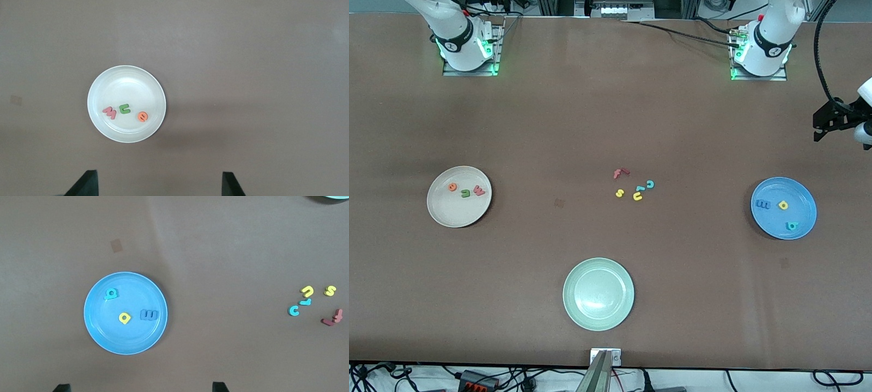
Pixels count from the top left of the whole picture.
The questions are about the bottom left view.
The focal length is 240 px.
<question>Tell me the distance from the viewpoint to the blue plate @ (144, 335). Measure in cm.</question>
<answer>58.3 centimeters</answer>
